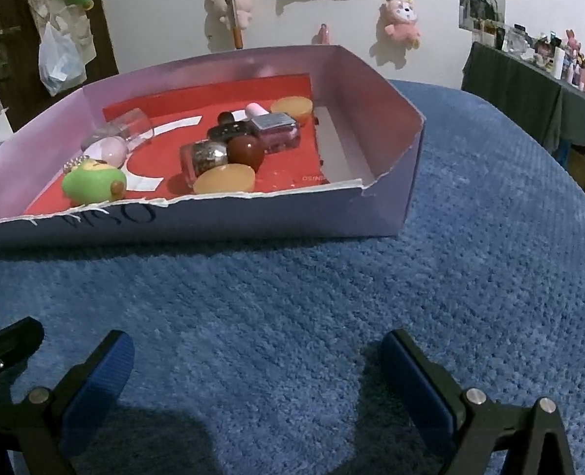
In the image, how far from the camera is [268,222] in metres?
0.144

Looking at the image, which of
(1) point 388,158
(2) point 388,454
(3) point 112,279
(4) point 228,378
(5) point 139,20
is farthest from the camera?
(5) point 139,20

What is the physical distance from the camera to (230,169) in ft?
0.587

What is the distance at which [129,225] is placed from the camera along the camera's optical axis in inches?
5.48

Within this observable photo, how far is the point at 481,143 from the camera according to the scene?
0.827 feet

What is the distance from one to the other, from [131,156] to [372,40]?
136.4cm

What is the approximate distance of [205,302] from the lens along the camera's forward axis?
13.3cm

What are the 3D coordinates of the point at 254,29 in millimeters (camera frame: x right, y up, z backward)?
(-143, 964, -1134)

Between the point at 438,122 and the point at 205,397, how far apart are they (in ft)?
1.068

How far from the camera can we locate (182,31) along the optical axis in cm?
112.1

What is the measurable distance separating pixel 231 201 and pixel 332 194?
0.144ft

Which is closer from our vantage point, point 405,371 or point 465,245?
point 405,371

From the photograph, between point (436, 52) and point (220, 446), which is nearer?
point (220, 446)

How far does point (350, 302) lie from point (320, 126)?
185 mm

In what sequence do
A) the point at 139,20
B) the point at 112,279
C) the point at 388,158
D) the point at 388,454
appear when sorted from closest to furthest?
the point at 388,454 → the point at 112,279 → the point at 388,158 → the point at 139,20

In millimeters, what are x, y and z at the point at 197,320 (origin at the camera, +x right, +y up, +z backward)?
(-42, -37, -126)

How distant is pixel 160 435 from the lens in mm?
87

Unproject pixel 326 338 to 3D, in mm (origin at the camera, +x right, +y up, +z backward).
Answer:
(15, -42, -119)

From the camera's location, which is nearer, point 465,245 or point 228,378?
point 228,378

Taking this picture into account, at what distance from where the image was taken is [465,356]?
4.21 inches

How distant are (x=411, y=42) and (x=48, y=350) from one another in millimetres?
1531

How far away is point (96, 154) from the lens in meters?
0.207

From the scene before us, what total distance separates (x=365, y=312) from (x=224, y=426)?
0.076 m
